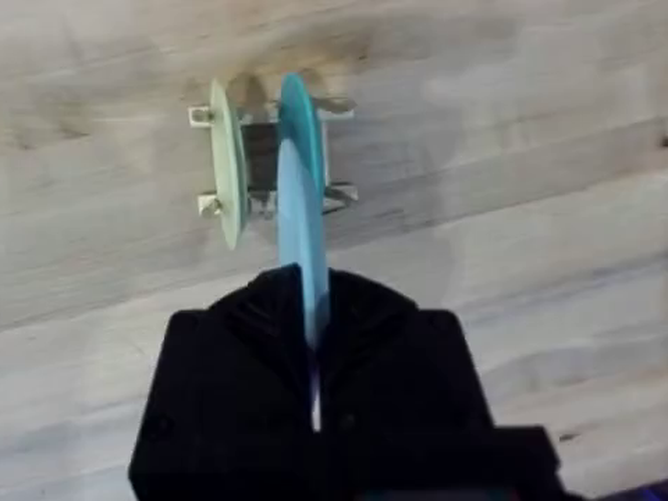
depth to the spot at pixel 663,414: 0.51m
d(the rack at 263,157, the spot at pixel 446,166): 0.15m
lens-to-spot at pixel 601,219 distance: 0.46m
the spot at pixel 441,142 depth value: 0.42m
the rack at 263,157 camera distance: 0.41m
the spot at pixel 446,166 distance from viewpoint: 0.43m
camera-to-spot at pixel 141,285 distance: 0.42m
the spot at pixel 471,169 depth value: 0.43m
